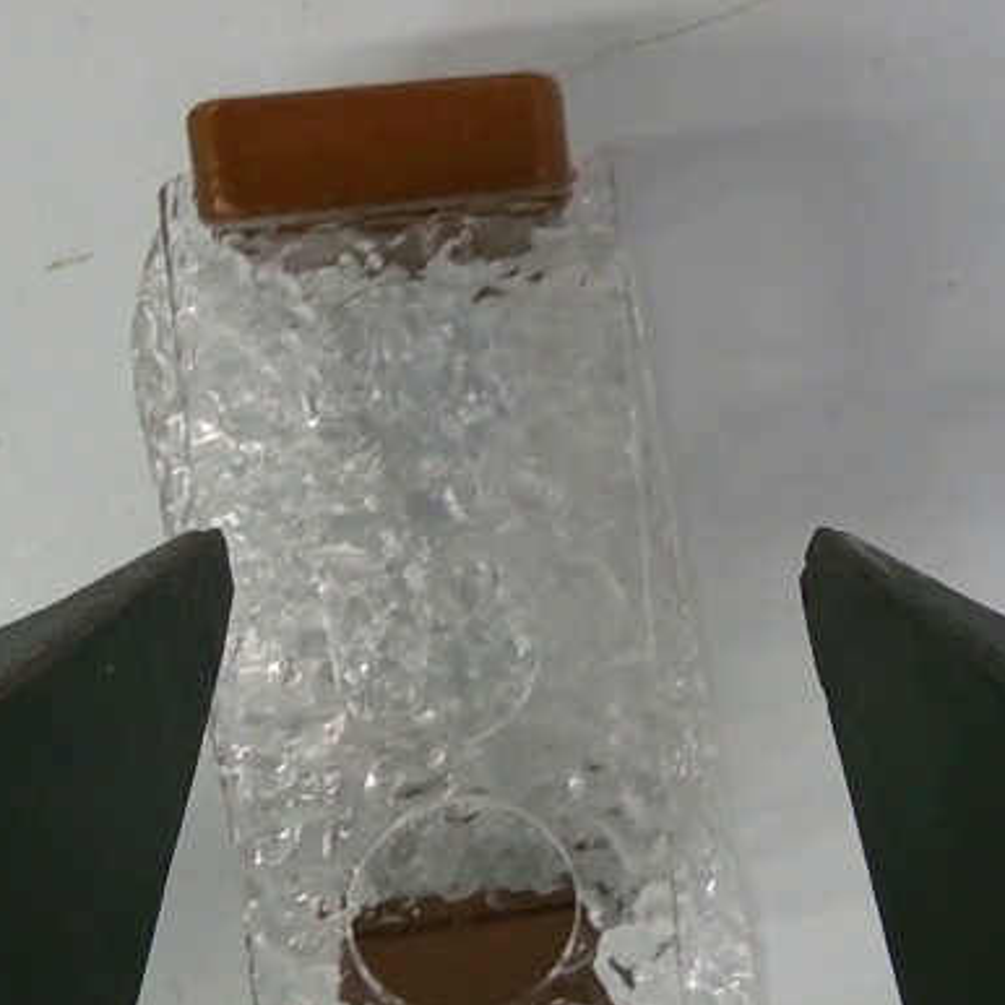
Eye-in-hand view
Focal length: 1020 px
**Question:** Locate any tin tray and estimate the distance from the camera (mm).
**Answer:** Not in frame

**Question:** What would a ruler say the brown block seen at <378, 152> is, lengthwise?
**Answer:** 60 mm

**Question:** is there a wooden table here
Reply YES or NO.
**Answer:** NO

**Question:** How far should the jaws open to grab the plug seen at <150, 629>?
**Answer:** Not found

